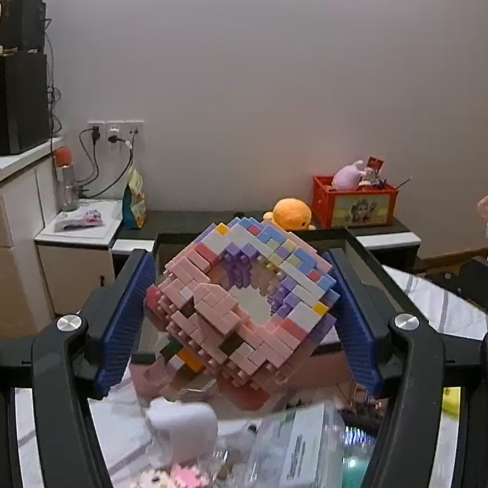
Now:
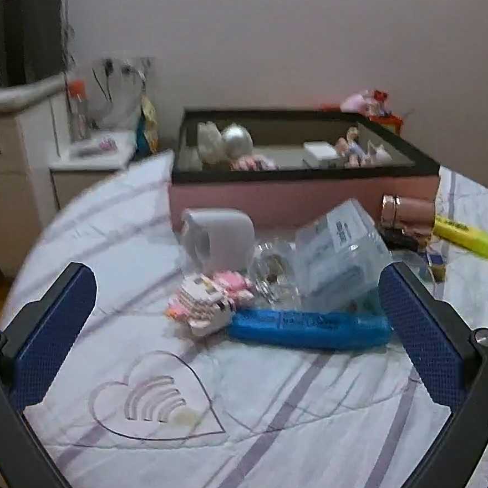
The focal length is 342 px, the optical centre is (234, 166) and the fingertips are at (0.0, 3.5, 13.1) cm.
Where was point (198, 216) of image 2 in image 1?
[158, 418]
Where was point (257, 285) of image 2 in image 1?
[212, 484]
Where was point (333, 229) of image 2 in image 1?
[292, 447]
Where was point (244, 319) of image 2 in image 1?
out of view
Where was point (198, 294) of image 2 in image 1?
out of view
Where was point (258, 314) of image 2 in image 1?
out of view
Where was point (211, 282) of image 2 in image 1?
[167, 482]
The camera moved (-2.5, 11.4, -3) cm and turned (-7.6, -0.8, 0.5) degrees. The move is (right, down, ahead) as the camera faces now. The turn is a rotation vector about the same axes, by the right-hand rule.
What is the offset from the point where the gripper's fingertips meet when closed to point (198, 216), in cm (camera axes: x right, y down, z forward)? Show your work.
Same point in image 1: (158, 418)
Lens distortion: too large to triangulate
Depth by eye ≈ 23.6 cm
Right of the camera = (x - centre x) × depth / focal length = (198 - 234) × 23.6 / 342 = -2.5 cm
Down from the camera = (y - centre y) × depth / focal length = (216 - 166) × 23.6 / 342 = 3.5 cm
Offset = (right, down, depth) - fingertips = (-2.5, 3.5, 23.6) - (0.0, 3.5, 13.1) = (-2.5, 0.0, 10.5) cm
Would closing now pinch that exact spot? no
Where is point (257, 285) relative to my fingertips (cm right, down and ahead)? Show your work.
Same point in image 1: (212, 484)
Lens distortion: too large to triangulate
Depth by eye ≈ 23.4 cm
Right of the camera ≈ 1.6 cm
Down from the camera ≈ 8.5 cm
Offset = (right, down, depth) - fingertips = (1.6, 8.5, 23.4) - (0.0, 3.5, 13.1) = (1.6, 5.0, 10.3) cm
Would closing now pinch that exact spot? no
